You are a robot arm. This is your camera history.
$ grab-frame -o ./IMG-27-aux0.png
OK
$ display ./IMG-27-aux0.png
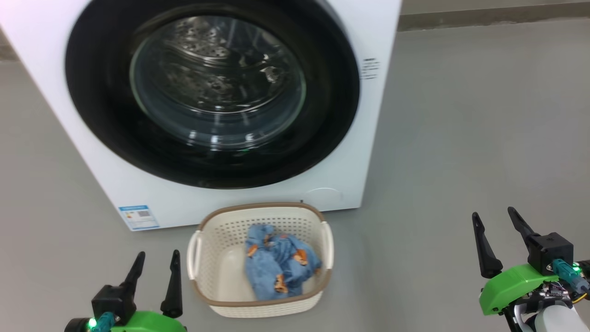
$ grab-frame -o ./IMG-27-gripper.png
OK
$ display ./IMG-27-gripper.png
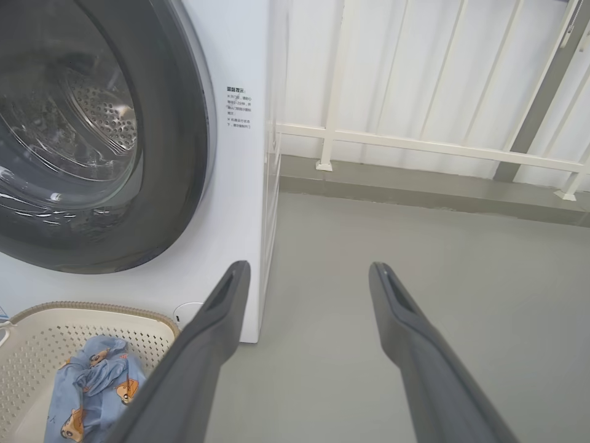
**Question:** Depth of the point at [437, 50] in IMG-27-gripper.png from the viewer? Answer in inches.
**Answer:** 46.7 inches

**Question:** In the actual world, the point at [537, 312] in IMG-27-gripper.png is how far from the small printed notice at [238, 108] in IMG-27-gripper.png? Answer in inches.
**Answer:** 35.9 inches

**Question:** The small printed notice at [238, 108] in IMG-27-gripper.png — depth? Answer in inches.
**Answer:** 14.8 inches

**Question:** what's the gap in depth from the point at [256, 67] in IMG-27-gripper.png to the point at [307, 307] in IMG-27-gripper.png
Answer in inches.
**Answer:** 14.9 inches

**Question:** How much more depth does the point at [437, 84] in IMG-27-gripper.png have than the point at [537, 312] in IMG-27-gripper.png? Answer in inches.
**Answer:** 14.6 inches

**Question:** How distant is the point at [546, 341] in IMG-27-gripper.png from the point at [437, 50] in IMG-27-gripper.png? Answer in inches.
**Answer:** 41.9 inches

